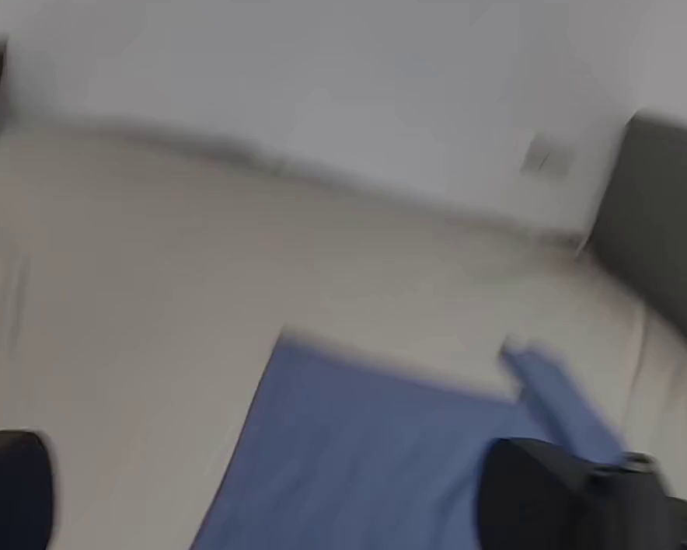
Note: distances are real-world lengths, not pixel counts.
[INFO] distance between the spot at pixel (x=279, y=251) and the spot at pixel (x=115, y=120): 92.9 centimetres
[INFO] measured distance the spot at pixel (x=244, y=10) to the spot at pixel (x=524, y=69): 91.2 centimetres
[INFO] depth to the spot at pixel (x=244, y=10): 116.7 centimetres
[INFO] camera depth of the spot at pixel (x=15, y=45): 115.0 centimetres
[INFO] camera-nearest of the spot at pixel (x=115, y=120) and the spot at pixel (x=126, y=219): the spot at pixel (x=126, y=219)
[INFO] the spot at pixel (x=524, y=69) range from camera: 126.2 centimetres
